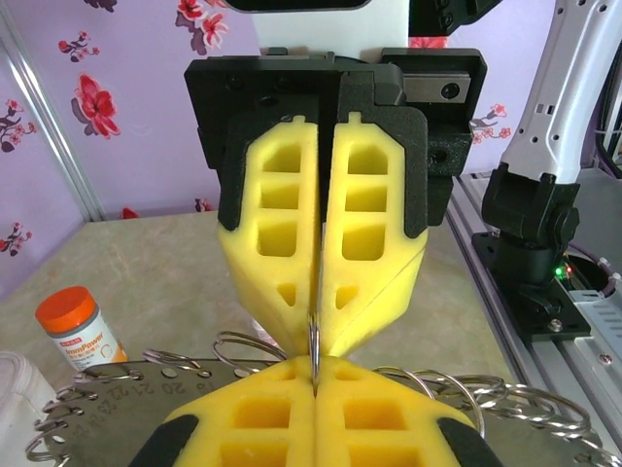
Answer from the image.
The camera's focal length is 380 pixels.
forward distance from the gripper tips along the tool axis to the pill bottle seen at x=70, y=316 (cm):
21.7
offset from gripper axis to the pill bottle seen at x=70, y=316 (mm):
left 247 and down 186
